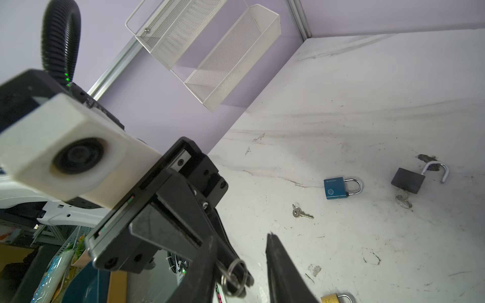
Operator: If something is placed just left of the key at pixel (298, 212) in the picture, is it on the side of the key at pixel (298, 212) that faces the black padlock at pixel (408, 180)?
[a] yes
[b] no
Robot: [b] no
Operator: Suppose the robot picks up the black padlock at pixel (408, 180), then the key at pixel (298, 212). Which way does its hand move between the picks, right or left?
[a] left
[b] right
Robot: [a] left
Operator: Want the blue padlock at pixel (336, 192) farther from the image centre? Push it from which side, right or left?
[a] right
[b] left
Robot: [b] left
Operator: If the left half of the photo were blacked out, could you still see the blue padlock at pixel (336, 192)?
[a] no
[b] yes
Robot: [b] yes
